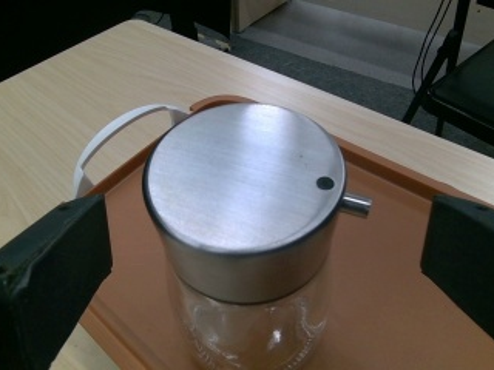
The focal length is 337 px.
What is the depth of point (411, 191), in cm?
20.3
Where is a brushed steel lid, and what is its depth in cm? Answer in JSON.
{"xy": [244, 185], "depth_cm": 8.1}
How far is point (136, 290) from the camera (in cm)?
17.3
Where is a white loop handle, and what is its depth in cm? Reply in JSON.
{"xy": [117, 128], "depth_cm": 21.2}
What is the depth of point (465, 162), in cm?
33.6
